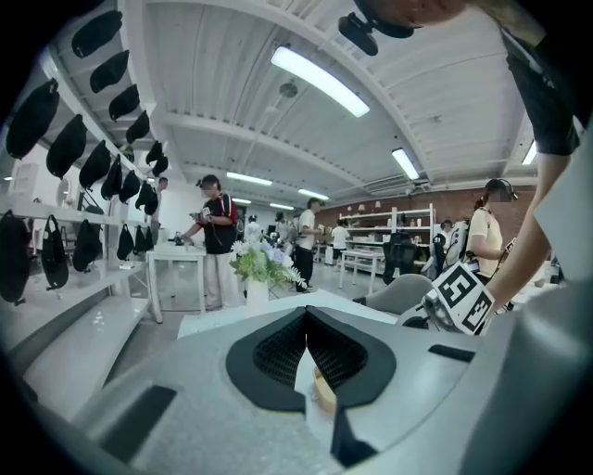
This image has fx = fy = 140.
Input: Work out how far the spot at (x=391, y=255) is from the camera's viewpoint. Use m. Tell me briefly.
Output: Roughly 1.87 metres from the viewpoint.
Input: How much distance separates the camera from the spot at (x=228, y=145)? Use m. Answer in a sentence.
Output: It's 2.52 metres away.
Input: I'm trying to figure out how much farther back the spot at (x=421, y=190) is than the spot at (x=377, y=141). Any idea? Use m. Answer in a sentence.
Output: My estimate is 0.83 metres.
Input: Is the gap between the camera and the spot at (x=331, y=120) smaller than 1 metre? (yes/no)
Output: No.
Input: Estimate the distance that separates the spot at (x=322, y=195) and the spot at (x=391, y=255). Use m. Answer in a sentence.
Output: The distance is about 3.23 metres.
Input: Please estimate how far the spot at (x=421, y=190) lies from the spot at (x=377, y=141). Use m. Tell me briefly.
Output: About 2.04 metres apart.
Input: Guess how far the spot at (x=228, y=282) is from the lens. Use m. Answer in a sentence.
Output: That's 1.52 metres.
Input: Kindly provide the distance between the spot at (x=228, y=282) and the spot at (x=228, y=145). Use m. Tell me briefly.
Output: Approximately 2.81 metres.
